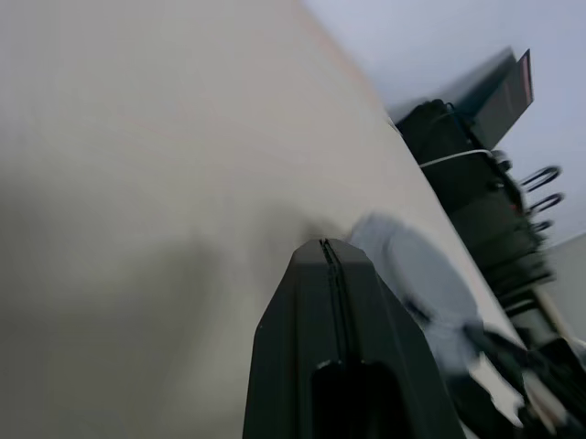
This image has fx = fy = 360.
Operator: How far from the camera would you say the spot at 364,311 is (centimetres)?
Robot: 6.3 centimetres.
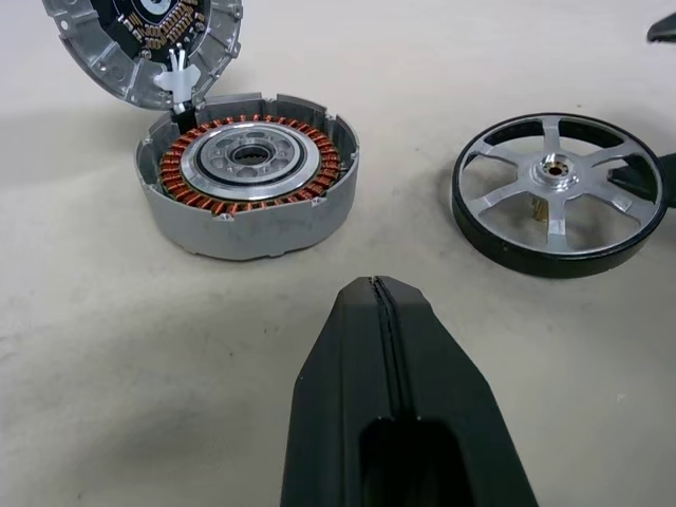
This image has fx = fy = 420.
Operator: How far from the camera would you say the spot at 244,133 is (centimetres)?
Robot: 19.5 centimetres.
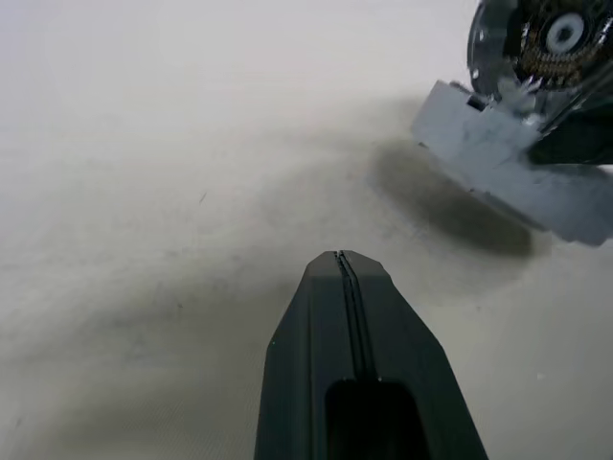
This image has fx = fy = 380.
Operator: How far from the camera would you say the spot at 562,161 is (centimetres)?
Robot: 12.2 centimetres.
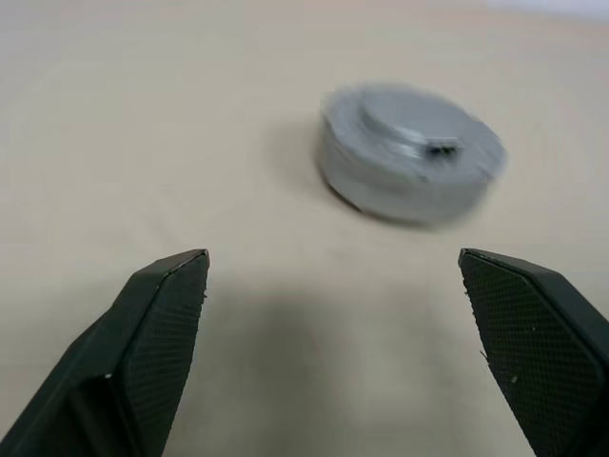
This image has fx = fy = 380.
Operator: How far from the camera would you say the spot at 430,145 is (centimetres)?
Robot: 16.2 centimetres.
